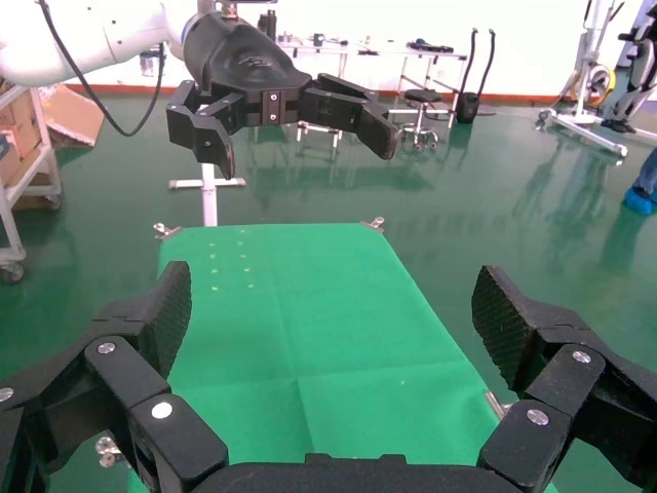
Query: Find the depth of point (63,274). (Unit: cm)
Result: Around 186.0 centimeters
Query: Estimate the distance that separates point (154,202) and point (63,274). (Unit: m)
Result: Around 0.709 meters
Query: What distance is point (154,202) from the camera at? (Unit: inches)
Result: Around 96.2 inches
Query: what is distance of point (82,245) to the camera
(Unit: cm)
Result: Around 205.2 centimeters
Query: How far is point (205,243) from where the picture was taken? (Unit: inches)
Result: Around 45.3 inches
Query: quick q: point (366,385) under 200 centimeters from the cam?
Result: Yes
